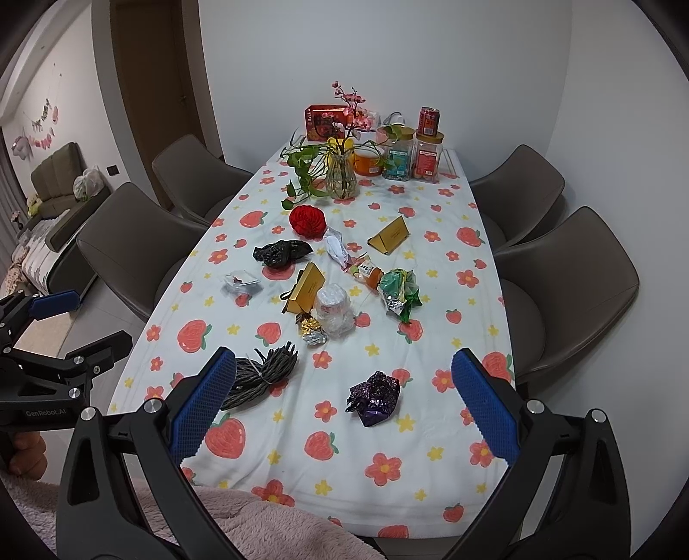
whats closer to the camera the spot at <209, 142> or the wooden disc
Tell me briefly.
No wooden disc in view, so I can't say.
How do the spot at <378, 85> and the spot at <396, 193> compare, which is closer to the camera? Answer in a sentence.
Between the spot at <396, 193> and the spot at <378, 85>, the nearer to the camera turns out to be the spot at <396, 193>.
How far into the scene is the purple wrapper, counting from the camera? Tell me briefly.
The purple wrapper is at a depth of 369 mm.
